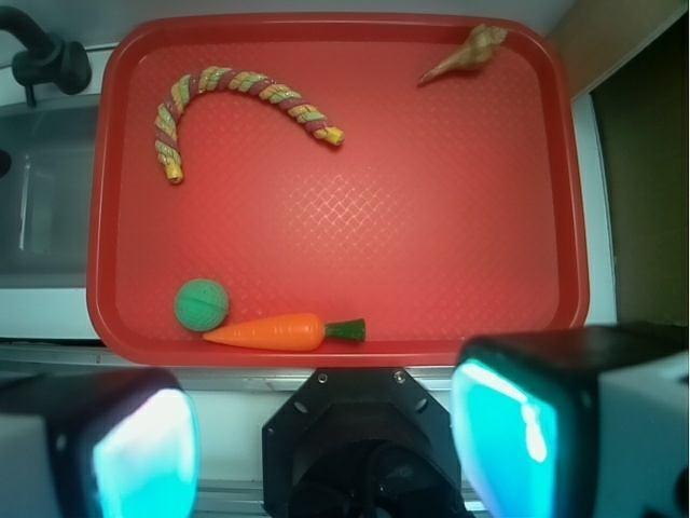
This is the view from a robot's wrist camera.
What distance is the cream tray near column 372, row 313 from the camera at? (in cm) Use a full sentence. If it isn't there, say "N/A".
N/A
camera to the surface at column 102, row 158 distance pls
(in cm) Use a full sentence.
In this image, the depth of the surface at column 102, row 158 is roughly 28.6 centimeters.
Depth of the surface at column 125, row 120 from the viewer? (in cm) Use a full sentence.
The camera is separated from the surface at column 125, row 120 by 30.3 centimeters.
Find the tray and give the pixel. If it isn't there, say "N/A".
column 431, row 216
